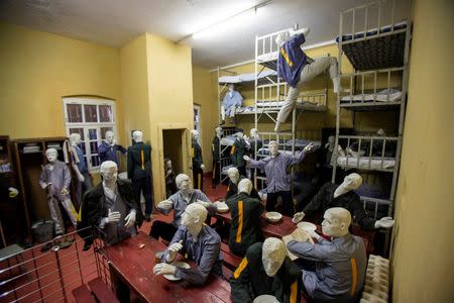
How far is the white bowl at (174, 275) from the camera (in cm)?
199.3
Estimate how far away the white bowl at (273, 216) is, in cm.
302.1
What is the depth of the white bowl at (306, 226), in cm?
273.8
